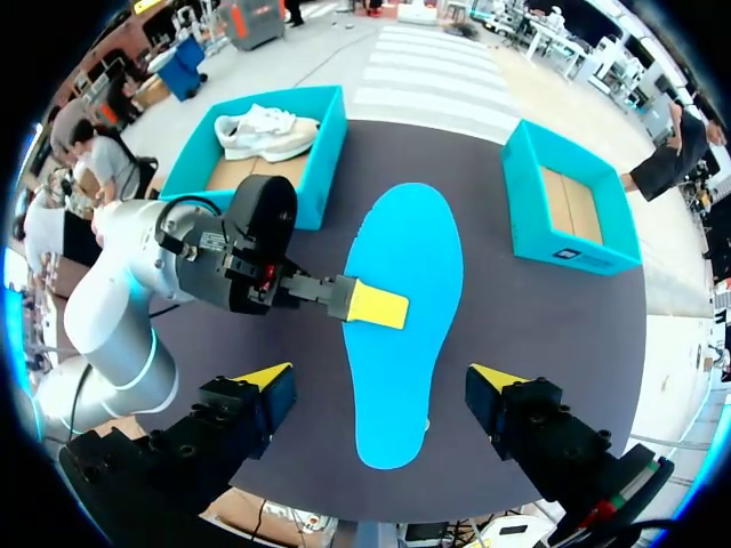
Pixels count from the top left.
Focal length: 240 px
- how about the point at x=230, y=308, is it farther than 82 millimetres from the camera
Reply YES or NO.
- YES
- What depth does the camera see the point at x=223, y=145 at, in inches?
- 17.4 inches
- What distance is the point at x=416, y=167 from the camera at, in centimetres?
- 50.0 centimetres
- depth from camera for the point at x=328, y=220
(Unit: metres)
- 0.468 metres
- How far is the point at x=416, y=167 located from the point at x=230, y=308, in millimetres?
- 489 millimetres
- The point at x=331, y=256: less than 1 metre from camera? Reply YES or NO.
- YES
